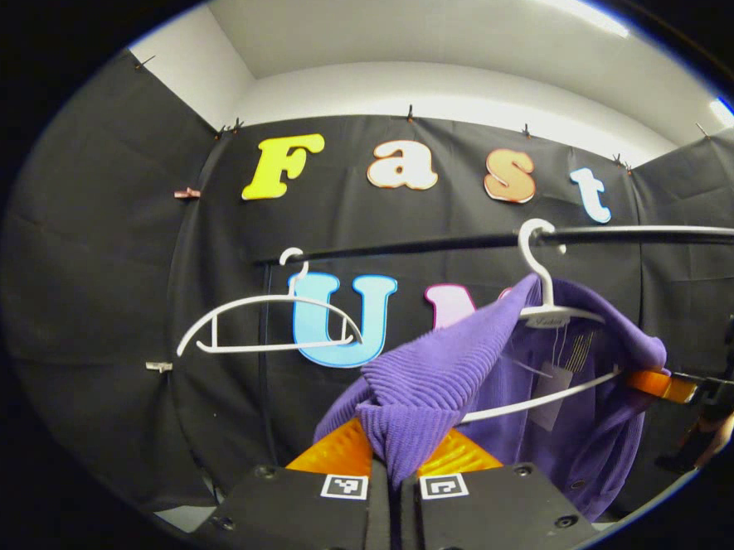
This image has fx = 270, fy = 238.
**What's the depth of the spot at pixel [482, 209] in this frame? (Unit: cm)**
76.3

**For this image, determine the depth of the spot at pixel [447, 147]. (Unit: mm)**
827

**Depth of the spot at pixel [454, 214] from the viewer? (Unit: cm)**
77.2

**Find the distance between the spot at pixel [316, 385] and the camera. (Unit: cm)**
70.9

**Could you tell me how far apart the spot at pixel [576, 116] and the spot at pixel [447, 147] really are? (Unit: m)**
1.099

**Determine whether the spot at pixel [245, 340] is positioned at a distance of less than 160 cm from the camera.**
yes

